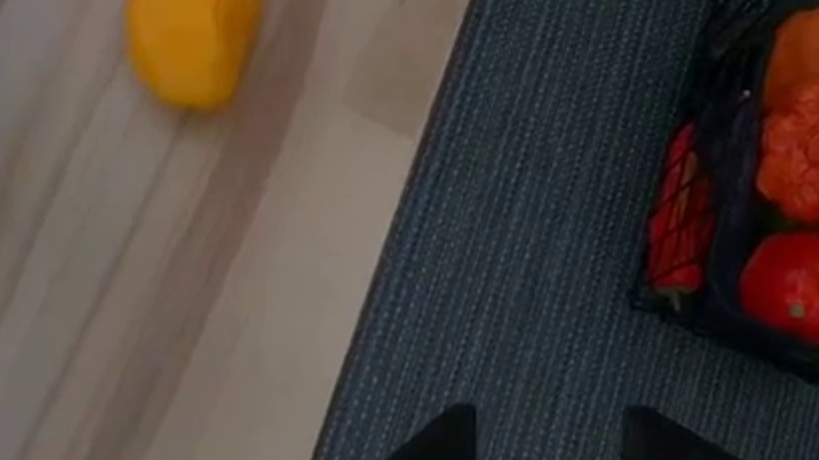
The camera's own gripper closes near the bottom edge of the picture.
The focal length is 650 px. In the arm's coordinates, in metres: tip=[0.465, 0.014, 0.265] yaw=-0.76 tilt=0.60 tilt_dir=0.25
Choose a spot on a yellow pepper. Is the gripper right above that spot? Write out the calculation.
Yellow pepper: pixel (195, 5)
Going straight down, the gripper lands at: (356, 430)
Offset right in the image: about -0.088 m
Offset up in the image: about 0.197 m
Image right, in the arm's axes = (cos(yaw), sin(yaw)) = (cos(-0.76), sin(-0.76)) = (0.725, -0.689)
Image up, in the arm's axes = (-sin(yaw), cos(yaw)) = (0.689, 0.725)
Move = offset right * image right + offset up * image up = -0.088 * (0.725, -0.689) + 0.197 * (0.689, 0.725) = (0.072, 0.203) m
Goal = tip + move = (0.465, 0.014) + (0.072, 0.203) = (0.537, 0.217) m
Length of the move = sqrt(0.072^2 + 0.203^2) = 0.215 m
Lined up (within 0.02 m)? 0.215 >= 0.02, so no
